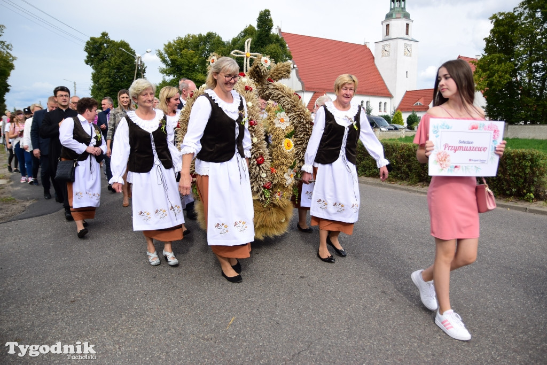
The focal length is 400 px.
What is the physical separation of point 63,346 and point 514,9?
105 ft

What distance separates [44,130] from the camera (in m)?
6.62

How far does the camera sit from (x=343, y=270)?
439cm

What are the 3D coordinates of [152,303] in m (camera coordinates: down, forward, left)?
(1.10, 3.62, 1.09)

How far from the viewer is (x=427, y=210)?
726cm

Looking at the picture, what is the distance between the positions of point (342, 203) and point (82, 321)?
2.83 meters

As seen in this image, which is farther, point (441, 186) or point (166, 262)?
point (166, 262)

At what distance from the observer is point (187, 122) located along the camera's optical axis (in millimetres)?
4930

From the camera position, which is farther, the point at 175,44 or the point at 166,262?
the point at 175,44

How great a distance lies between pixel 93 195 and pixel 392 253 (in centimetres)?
433

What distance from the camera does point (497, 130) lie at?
287cm

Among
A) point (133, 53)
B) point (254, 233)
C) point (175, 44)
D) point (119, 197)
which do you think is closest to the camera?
point (254, 233)

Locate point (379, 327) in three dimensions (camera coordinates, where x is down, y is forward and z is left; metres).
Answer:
(1.15, 3.19, -0.84)

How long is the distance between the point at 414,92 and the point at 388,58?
6.99 m

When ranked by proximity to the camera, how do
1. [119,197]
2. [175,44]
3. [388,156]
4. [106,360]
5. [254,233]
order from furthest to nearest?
1. [175,44]
2. [388,156]
3. [119,197]
4. [254,233]
5. [106,360]

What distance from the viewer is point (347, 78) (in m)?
4.45

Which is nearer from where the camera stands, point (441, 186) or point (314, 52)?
point (441, 186)

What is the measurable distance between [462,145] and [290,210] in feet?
8.43

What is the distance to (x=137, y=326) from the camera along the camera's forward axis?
321 centimetres

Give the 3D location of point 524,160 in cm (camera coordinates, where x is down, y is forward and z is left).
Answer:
(-41, 746, -469)

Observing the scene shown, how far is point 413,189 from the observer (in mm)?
9258

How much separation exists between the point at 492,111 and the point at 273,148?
95.1 ft

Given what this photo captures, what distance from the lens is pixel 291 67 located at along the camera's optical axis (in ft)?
17.9
